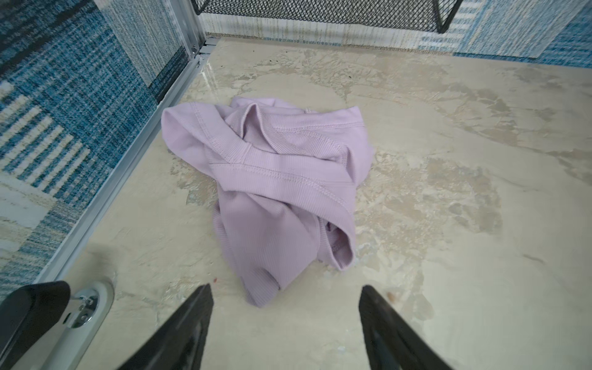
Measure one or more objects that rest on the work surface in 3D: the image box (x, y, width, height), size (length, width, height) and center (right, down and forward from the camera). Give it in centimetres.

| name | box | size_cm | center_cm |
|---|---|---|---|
| pink cloth garment | [161, 97, 212, 209] | [22.3, 19.2, 6.2] | [-1.6, -2.5, 22.3] |

